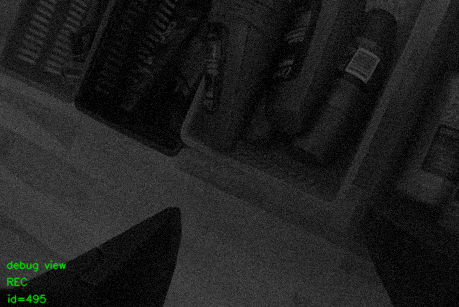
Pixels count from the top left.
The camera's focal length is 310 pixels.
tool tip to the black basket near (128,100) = 20.7 cm
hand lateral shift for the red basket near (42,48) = left 22.3 cm
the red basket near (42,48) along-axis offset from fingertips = 24.1 cm
